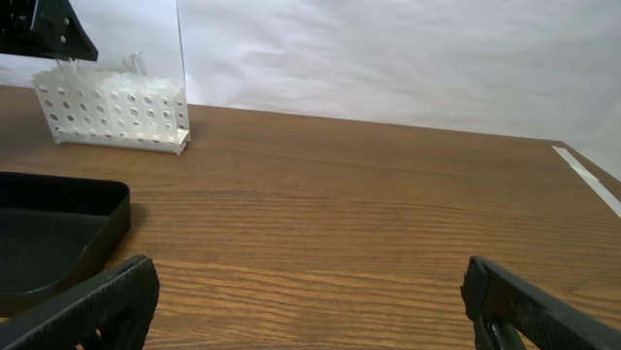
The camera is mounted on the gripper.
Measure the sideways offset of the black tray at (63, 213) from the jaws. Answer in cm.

left: 26.6 cm

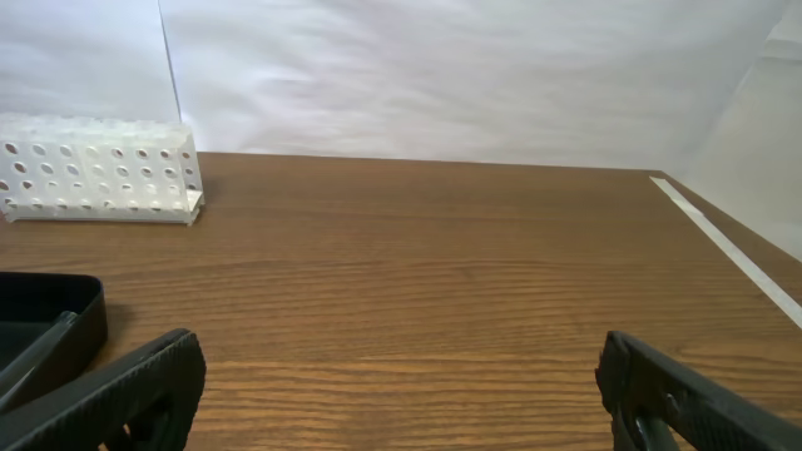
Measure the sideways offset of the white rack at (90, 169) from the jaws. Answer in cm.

left: 31.2 cm

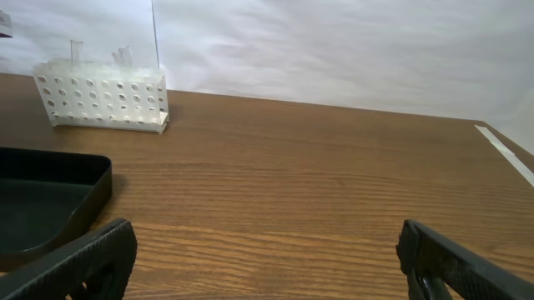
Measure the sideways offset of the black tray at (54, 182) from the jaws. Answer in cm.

left: 26.5 cm

